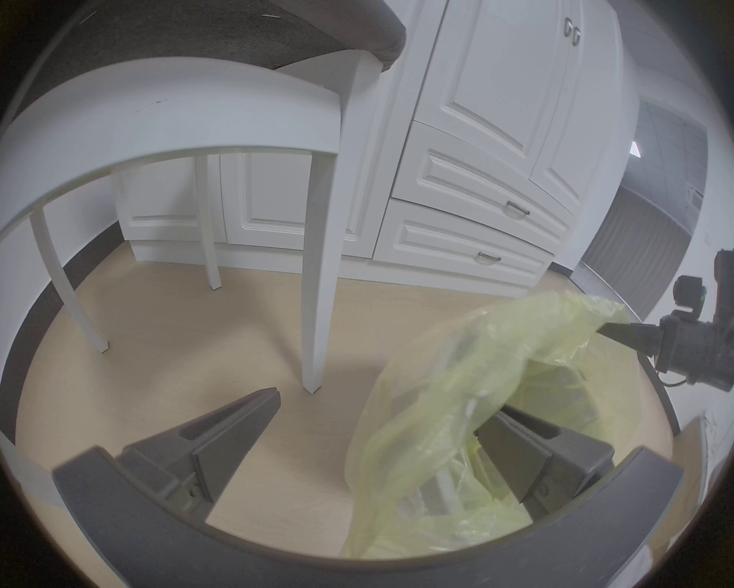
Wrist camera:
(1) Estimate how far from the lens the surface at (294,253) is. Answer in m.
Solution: 0.521
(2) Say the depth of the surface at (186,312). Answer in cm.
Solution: 36.3
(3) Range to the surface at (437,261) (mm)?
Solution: 596
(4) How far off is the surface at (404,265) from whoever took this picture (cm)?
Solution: 59.9
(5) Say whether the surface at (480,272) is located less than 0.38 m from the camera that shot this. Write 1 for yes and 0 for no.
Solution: 0
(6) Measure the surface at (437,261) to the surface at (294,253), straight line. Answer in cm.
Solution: 42.6
